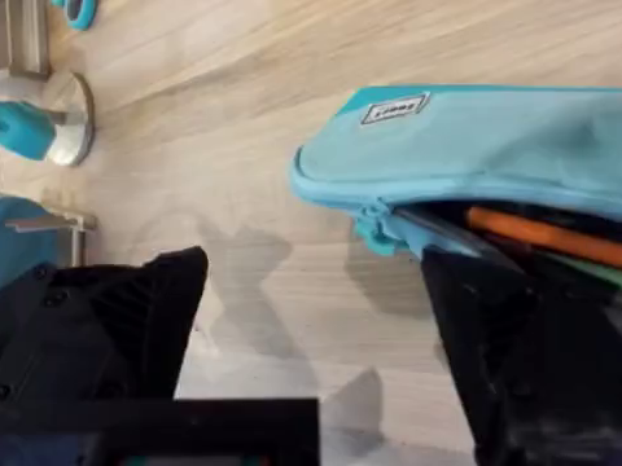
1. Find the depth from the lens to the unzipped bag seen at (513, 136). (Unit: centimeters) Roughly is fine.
18
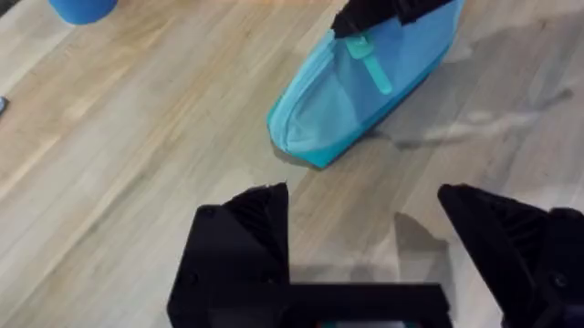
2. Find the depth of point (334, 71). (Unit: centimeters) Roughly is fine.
26
